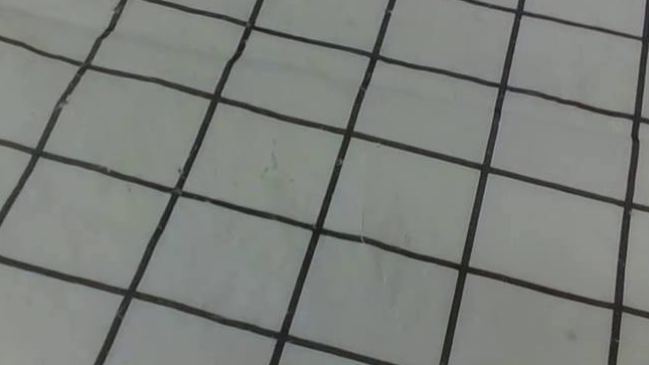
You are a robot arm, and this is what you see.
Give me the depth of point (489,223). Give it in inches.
Around 12.0 in.

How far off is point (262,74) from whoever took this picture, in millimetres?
Maybe 334 mm.

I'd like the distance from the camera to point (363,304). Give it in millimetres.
Roughly 284 mm from the viewpoint.

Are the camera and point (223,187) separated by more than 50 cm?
no

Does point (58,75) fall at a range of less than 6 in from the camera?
no

